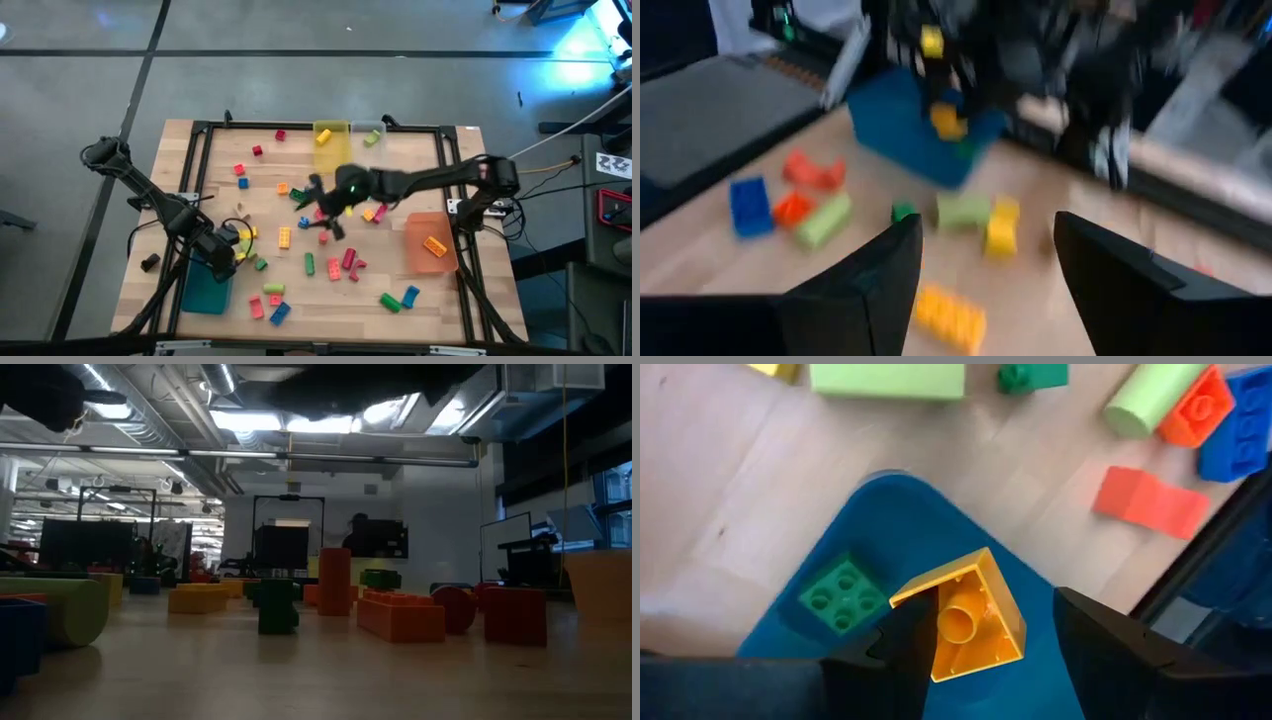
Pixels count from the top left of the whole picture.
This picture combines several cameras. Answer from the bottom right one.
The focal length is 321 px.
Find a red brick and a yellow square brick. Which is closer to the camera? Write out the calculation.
Red brick: pixel (1151, 502), depth ≈ 20.1 cm
Yellow square brick: pixel (966, 618), depth ≈ 10.4 cm
Compare the depths: 10.4 < 20.1
Closer: yellow square brick
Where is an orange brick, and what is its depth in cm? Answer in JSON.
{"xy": [1198, 408], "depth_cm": 18.7}
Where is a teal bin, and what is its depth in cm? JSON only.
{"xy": [887, 542], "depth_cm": 18.1}
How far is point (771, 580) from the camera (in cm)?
17.0
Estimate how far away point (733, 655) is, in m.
0.178
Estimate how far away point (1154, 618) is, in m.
0.266
